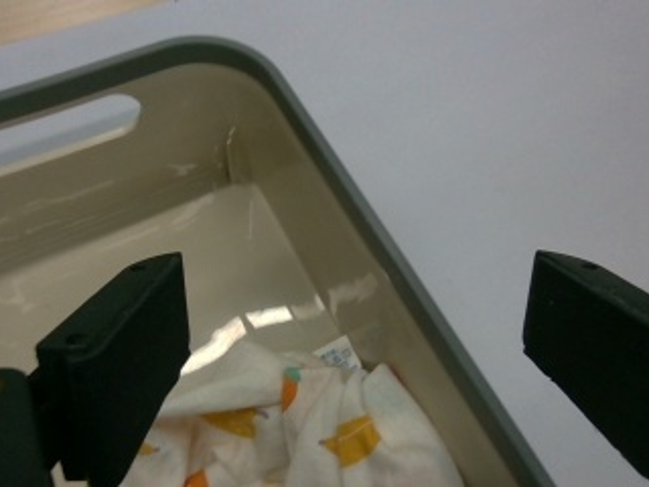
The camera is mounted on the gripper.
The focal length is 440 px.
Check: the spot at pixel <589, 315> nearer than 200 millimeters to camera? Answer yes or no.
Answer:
yes
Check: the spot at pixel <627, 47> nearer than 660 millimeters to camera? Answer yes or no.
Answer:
yes
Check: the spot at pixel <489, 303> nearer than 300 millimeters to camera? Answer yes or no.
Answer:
yes
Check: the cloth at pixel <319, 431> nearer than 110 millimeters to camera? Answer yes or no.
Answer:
no
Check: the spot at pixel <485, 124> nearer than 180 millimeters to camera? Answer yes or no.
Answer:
no
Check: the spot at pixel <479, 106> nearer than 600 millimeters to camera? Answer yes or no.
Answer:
yes
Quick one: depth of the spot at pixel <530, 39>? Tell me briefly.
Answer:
349 millimeters.
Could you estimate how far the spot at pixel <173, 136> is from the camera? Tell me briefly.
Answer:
220 millimeters or so.
